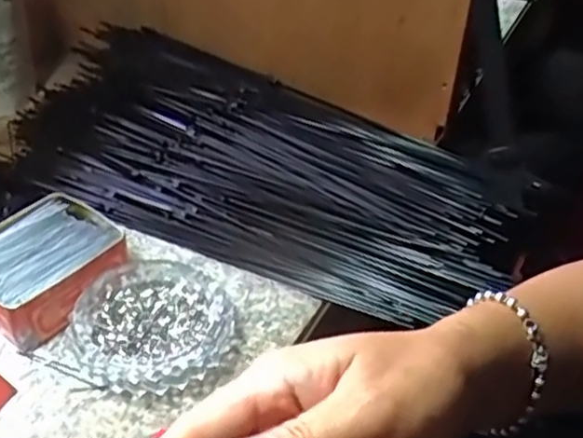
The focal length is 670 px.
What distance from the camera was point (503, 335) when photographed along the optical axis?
11.14 inches

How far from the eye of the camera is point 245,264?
60.9cm

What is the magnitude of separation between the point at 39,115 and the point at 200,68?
209 mm

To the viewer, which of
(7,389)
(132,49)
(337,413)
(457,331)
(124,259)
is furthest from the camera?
(132,49)

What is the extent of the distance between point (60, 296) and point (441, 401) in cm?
38.1

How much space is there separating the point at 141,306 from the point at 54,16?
60.8 cm

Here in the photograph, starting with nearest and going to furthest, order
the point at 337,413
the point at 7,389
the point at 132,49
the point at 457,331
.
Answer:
1. the point at 337,413
2. the point at 457,331
3. the point at 7,389
4. the point at 132,49

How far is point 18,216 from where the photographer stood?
57.8 cm

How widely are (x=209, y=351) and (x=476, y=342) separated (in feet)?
0.907

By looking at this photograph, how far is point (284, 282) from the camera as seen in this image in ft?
1.936

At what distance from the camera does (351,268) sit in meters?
0.596

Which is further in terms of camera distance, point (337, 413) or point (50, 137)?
point (50, 137)

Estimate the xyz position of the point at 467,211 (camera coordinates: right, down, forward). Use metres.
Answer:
(0.172, -0.007, 0.662)

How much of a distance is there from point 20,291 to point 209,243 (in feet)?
0.591

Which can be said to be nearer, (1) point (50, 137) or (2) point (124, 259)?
(2) point (124, 259)

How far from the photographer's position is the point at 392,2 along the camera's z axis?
2.420 ft

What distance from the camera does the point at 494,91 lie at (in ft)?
2.765

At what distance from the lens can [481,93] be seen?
33.84 inches

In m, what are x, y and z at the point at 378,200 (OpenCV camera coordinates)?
(0.085, -0.018, 0.661)

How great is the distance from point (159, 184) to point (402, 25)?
32.1 centimetres

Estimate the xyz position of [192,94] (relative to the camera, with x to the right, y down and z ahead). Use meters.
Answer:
(-0.121, -0.151, 0.813)

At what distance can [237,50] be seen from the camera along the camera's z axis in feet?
3.152

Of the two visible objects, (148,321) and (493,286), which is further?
(493,286)
